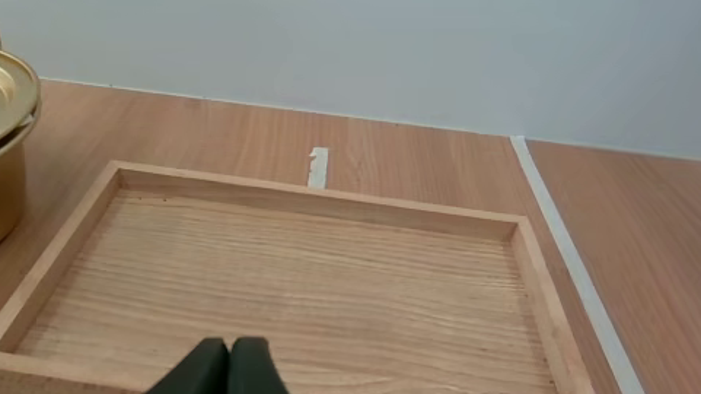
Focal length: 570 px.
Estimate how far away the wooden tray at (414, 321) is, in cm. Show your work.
Real size ≈ 26.0 cm
Edges: (25, 279), (579, 358)
Size in pixels = sqrt((579 - 25)^2 + (358 - 279)^2) = 560 px
Depth = focal length * real size / size in pixels = 570 * 26.0 / 560 = 26.5 cm
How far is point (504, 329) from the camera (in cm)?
28.8
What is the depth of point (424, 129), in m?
0.477
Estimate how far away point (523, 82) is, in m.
0.451
